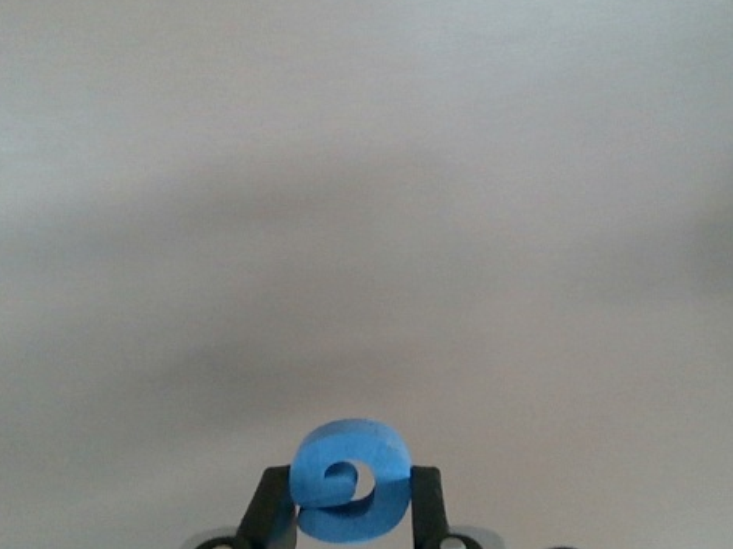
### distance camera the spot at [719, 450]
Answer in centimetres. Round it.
Depth: 34 cm.

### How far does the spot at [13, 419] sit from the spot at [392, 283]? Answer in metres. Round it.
I get 0.23 m.

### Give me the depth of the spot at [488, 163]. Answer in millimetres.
Approximately 293 mm.

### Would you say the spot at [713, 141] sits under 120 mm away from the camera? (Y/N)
N

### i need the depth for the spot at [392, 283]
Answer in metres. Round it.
Roughly 0.31 m.

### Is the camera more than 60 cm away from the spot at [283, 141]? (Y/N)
N

